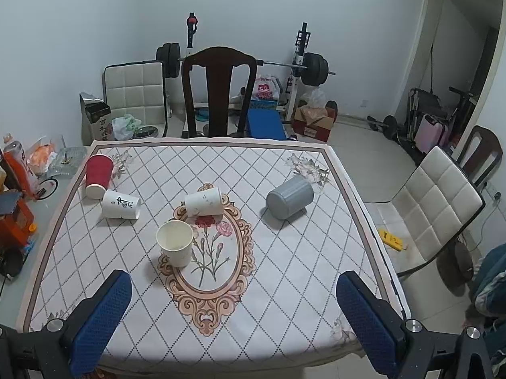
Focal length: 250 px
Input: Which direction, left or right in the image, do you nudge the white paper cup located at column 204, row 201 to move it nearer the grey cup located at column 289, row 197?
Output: right
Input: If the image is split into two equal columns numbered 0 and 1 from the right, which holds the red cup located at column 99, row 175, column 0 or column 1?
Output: column 1
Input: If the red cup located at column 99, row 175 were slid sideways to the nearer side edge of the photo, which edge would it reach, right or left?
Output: left
